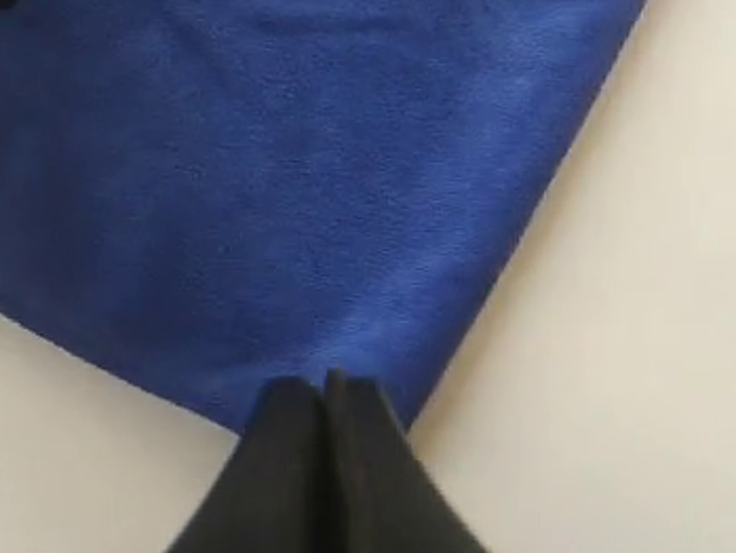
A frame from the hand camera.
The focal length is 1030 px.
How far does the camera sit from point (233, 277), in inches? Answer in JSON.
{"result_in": 11.8}
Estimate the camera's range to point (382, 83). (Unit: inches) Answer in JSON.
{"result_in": 12.8}
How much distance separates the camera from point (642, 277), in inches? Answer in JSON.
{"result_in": 13.0}
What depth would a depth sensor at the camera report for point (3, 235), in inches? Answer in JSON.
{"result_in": 11.4}
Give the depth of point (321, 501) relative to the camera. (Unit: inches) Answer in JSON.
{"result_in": 3.7}
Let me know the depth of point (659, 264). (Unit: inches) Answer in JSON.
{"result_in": 13.1}
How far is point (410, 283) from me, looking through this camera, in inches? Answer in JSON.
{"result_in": 11.9}
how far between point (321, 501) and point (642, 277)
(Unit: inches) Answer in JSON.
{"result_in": 10.0}
